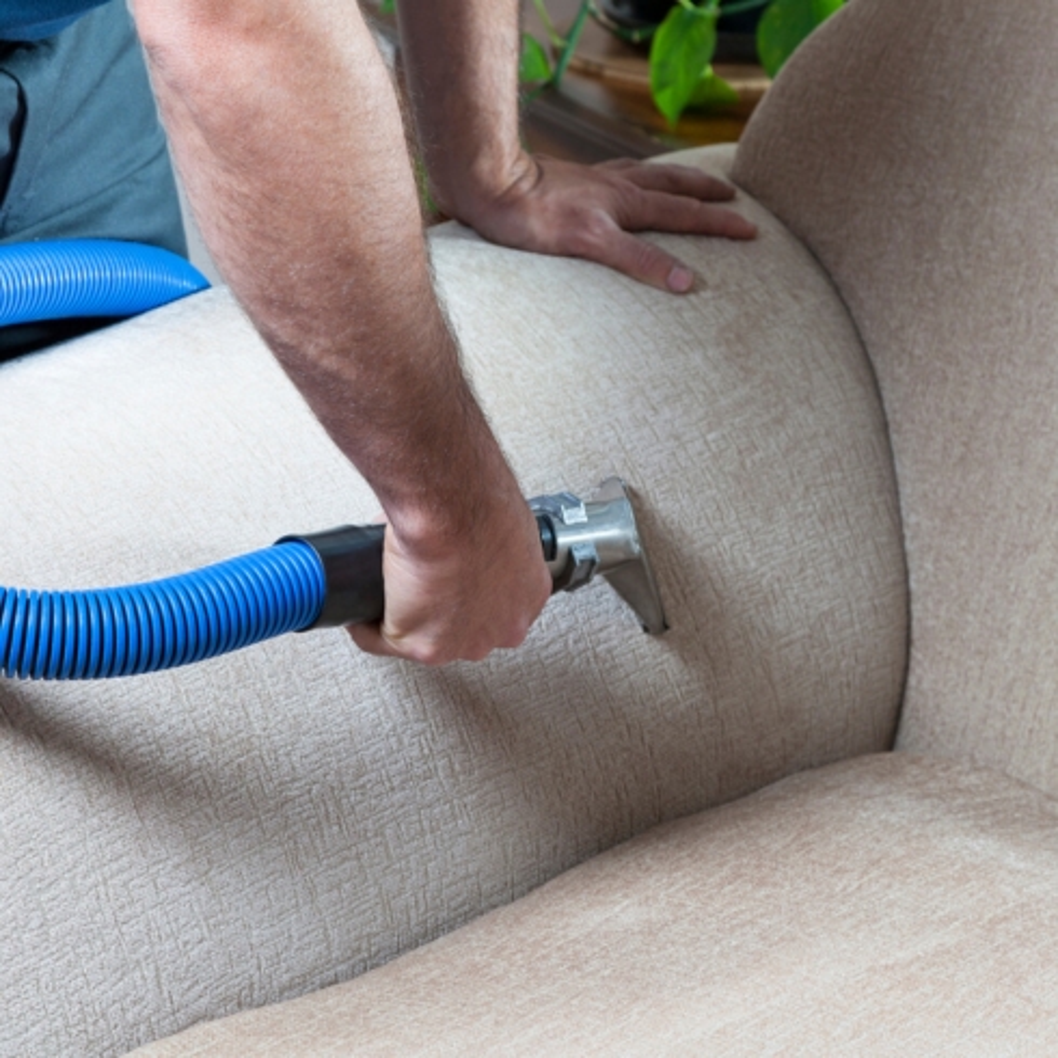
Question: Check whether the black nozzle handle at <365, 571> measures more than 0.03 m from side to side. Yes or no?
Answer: yes

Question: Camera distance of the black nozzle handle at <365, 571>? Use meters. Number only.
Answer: 1.38

